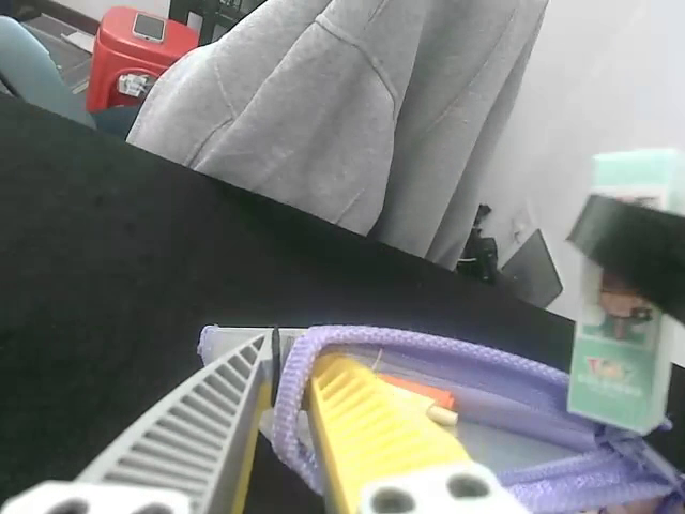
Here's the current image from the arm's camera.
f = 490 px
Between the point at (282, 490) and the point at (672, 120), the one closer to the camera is the point at (282, 490).
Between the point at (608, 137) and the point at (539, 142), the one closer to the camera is the point at (608, 137).
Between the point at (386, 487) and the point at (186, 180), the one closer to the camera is the point at (386, 487).
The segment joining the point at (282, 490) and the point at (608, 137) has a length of 130 centimetres.
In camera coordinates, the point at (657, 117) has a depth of 111 centimetres.
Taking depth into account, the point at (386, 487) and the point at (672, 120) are 128 centimetres apart.
